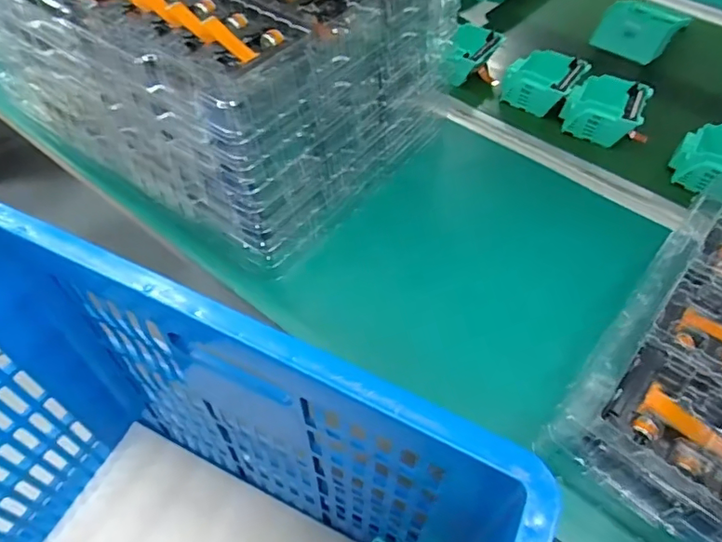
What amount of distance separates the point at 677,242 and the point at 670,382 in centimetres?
12.6

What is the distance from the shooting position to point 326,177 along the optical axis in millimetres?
447

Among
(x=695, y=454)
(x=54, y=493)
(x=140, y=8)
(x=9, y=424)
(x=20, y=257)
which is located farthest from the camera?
(x=54, y=493)

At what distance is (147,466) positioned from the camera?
2.210ft

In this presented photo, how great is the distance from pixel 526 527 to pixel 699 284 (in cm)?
23.5

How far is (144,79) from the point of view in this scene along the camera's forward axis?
1.200 ft

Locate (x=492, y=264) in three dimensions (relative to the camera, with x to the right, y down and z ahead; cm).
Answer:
(13.2, -0.6, 51.6)

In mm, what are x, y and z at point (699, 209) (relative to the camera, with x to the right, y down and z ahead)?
(296, -54, 440)

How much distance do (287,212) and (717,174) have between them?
1.352ft

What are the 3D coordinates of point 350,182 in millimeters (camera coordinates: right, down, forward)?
(-9, -81, 478)

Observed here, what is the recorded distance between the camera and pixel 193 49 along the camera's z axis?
36.4 cm

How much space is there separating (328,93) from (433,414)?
24.1 cm

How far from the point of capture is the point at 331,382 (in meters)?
0.338

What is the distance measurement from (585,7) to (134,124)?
2.431 ft

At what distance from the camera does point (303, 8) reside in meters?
0.401

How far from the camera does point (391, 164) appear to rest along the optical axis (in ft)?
1.717

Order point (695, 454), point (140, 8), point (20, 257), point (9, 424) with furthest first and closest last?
1. point (9, 424)
2. point (20, 257)
3. point (140, 8)
4. point (695, 454)

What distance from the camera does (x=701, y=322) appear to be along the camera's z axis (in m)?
0.369

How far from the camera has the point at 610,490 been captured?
330 millimetres

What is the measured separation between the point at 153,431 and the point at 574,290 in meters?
0.552

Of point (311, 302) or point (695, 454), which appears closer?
point (695, 454)

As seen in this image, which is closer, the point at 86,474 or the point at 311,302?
the point at 311,302
